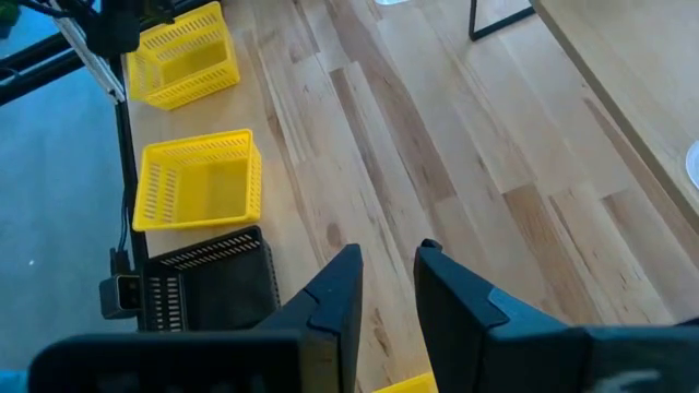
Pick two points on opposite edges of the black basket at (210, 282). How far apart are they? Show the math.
True size ≈ 15.4 cm
Edge pixels: (143, 297), (273, 272)
Size in the image = √((273 - 143)² + (297 - 272)²) = 132 px
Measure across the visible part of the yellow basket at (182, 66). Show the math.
True size ≈ 16.0 cm
Edge pixels: (128, 81), (232, 39)
Size in the image = √((232 - 128)² + (81 - 39)²) = 112 px
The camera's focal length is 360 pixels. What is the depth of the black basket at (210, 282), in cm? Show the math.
Distance = focal length × true size / size in the image = 360 × 15.4 / 132 = 42.0 cm
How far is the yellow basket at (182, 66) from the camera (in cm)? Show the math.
Distance = focal length × true size / size in the image = 360 × 16.0 / 112 = 51.4 cm
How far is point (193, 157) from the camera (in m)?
0.475
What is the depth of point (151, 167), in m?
0.456
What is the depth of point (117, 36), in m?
0.377
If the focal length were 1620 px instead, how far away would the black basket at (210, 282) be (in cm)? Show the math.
Distance = focal length × true size / size in the image = 1620 × 15.4 / 132 = 189.0 cm
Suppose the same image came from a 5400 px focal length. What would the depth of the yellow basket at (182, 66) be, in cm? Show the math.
Distance = focal length × true size / size in the image = 5400 × 16.0 / 112 = 771.4 cm
